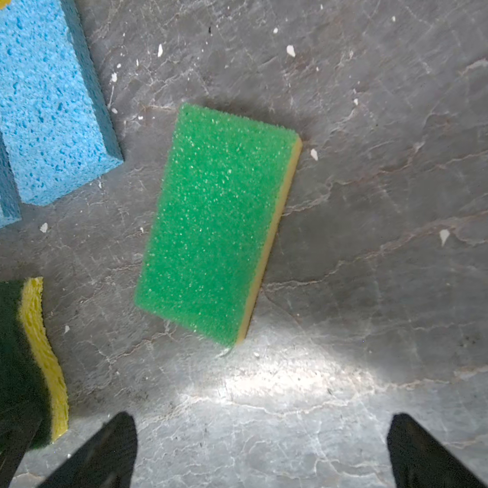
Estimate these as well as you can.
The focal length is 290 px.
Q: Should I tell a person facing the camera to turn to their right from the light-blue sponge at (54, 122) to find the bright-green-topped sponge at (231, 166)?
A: No
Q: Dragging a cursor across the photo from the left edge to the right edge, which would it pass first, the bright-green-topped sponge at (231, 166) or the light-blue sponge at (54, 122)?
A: The light-blue sponge
